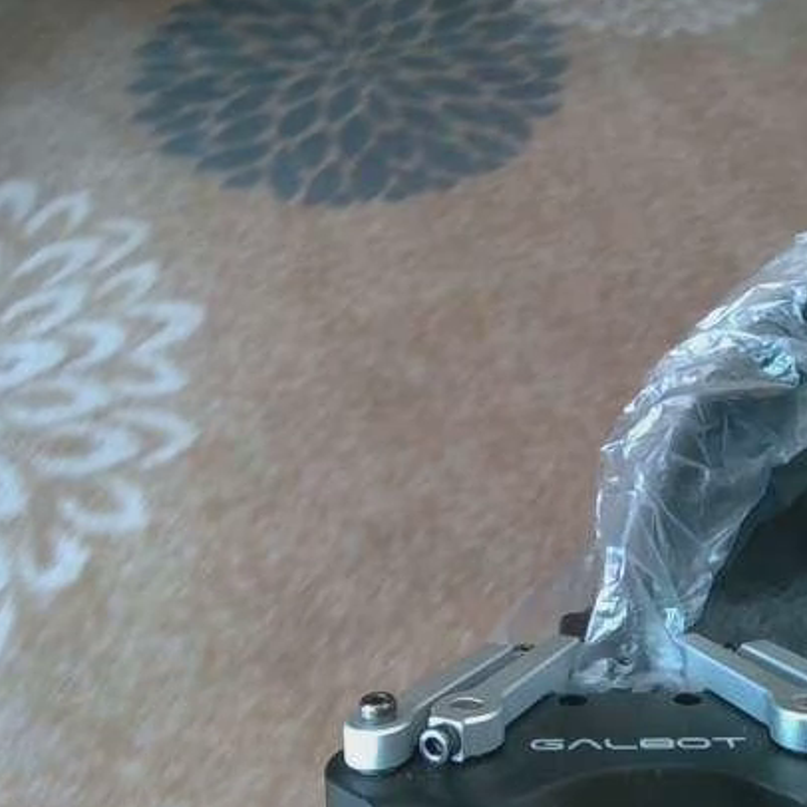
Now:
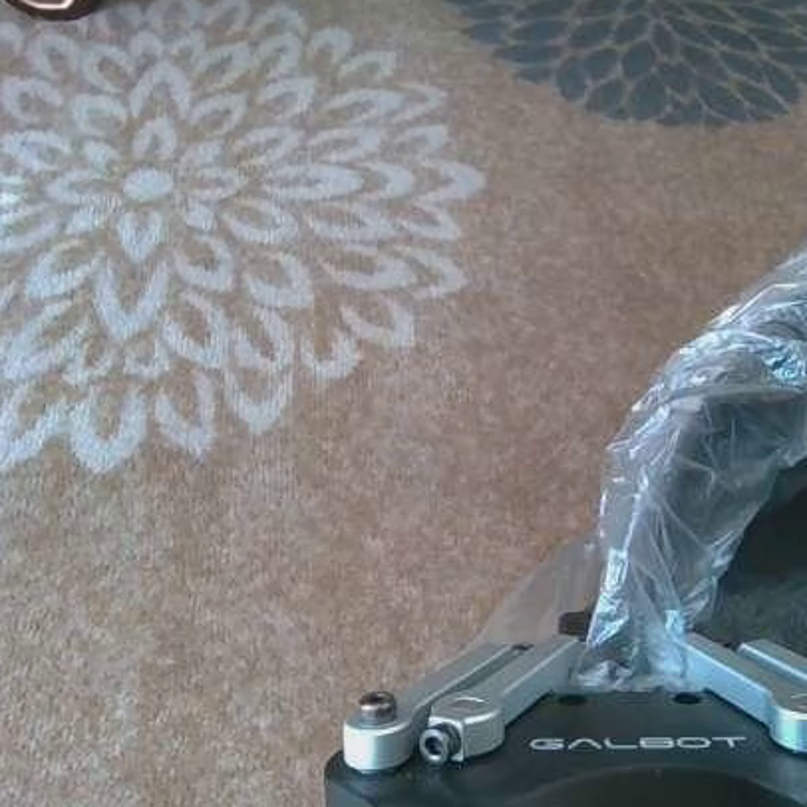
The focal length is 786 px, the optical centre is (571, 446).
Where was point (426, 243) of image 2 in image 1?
[147, 402]
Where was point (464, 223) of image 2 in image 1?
[186, 368]
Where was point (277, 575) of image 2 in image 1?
out of view
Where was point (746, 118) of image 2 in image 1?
[477, 170]
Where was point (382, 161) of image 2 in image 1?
[86, 321]
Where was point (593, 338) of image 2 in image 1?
[344, 460]
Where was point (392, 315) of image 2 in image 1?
[118, 494]
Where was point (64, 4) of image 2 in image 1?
out of view
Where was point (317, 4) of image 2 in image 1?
out of view
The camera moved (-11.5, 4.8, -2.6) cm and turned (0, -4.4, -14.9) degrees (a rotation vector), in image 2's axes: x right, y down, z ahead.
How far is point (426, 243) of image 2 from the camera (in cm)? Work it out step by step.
In image 1: (147, 402)
Lens distortion: small
With the camera's turn undone = (147, 402) rotated by (0, 4.4, 14.9) degrees = (246, 308)
Disparity in x = 246 − 426 = -180 px
Pixels from centre = 246 − 571 = -325 px
Depth = (focal length × move right − pixels from centre × move ahead) ÷ disparity = (786 × (-11.5) − (-325) × (-2.6)) ÷ (-180) = (-9039 − 845) ÷ (-180) = -9884 ÷ (-180) = 54.9 cm
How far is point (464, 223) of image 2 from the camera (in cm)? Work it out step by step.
In image 1: (186, 368)
Lens distortion: small
With the camera's turn undone = (186, 368) rotated by (0, 4.4, 14.9) degrees = (289, 285)
Disparity in x = 289 − 464 = -175 px
Pixels from centre = 289 − 571 = -282 px
Depth = (focal length × move right − pixels from centre × move ahead) ÷ disparity = (786 × (-11.5) − (-282) × (-2.6)) ÷ (-175) = (-9039 − 733.2) ÷ (-175) = -9772.2 ÷ (-175) = 55.8 cm
